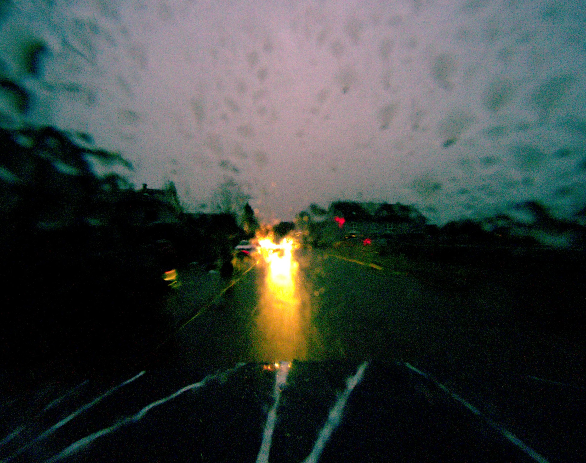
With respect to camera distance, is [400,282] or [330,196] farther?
[330,196]

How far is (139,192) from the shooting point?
37.8 m

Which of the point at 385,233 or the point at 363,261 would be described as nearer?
the point at 363,261

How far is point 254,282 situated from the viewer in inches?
381

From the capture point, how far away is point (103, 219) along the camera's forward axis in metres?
20.2

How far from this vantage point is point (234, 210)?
43.5 ft

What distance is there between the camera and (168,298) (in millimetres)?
4680

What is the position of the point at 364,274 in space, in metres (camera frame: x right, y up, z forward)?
(3.24, -1.97, 10.88)

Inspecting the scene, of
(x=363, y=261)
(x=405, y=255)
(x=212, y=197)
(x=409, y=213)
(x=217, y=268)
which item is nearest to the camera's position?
(x=405, y=255)

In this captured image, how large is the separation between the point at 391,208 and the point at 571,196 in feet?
153

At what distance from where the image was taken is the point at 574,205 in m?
15.5

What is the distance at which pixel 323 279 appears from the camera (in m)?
10.0

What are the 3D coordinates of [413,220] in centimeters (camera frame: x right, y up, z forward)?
(3016, 260, 6078)

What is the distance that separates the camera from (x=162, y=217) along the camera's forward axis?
2448cm

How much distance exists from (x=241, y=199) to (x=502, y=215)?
73.6 feet

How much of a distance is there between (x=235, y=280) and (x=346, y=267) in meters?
6.62

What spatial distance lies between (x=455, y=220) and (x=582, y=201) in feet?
203

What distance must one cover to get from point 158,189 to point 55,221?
78.1ft

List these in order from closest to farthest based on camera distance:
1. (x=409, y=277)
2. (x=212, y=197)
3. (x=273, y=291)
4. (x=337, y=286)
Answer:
(x=273, y=291) < (x=337, y=286) < (x=409, y=277) < (x=212, y=197)

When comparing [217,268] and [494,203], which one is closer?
[217,268]

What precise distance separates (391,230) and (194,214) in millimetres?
47327

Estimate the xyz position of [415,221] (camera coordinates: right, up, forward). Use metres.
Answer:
(30.73, 2.42, 60.91)

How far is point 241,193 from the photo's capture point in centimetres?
1339
